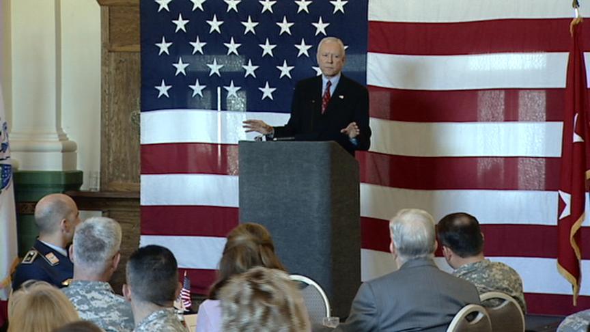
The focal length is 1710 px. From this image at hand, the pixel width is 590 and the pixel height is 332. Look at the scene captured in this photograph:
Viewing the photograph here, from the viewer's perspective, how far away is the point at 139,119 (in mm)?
14096

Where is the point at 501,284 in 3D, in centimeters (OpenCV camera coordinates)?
(82, 47, 679)

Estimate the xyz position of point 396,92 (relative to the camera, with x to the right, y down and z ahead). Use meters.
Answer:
(0.74, -0.54, 12.49)

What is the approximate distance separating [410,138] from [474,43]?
865mm

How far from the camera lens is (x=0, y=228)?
12.3 metres

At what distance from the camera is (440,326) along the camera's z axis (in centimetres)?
594

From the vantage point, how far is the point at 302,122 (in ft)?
33.4

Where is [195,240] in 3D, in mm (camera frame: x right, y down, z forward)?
(-780, 581, 13379)

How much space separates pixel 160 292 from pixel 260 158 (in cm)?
338

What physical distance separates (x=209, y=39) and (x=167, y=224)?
1.50 metres

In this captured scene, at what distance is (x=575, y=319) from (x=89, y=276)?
1.83 m

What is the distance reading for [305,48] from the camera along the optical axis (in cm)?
1287

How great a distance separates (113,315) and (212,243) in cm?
737

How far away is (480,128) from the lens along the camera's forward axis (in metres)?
12.2

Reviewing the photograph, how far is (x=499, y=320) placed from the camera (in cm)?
607

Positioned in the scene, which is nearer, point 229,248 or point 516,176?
point 229,248

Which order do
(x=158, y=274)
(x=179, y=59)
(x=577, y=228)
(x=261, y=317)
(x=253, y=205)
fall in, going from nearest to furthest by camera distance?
(x=261, y=317) → (x=158, y=274) → (x=253, y=205) → (x=577, y=228) → (x=179, y=59)

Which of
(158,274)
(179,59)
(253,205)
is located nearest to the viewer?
(158,274)

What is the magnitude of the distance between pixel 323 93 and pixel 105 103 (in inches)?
171

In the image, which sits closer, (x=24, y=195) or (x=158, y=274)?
(x=158, y=274)

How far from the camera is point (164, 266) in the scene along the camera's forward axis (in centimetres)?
548

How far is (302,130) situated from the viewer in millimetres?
10127
